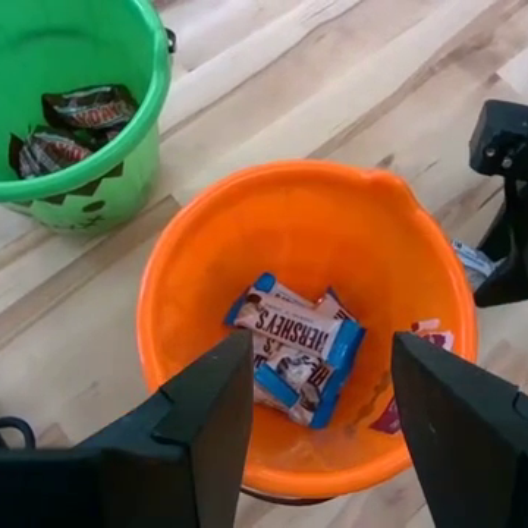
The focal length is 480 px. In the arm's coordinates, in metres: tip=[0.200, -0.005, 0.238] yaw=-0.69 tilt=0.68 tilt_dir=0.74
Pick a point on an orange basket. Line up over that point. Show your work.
Orange basket: pixel (307, 233)
Where the gripper would land: (259, 402)
Offset right in the image ≈ 0.025 m
Offset up in the image ≈ 0.102 m
Image right, in the arm's axes = (cos(yaw), sin(yaw)) = (cos(-0.69), sin(-0.69)) = (0.771, -0.637)
Image up, in the arm's axes = (-sin(yaw), cos(yaw)) = (0.637, 0.771)
Move = offset right × image right + offset up × image up = 0.025 × (0.771, -0.637) + 0.102 × (0.637, 0.771) = (0.084, 0.063) m
Target = tip + move = (0.200, -0.005) + (0.084, 0.063) = (0.284, 0.058) m
Distance to move = √(0.084² + 0.063²) = 0.105 m
Lined up before moving (within 0.02 m)? 0.105 ≥ 0.02, so no
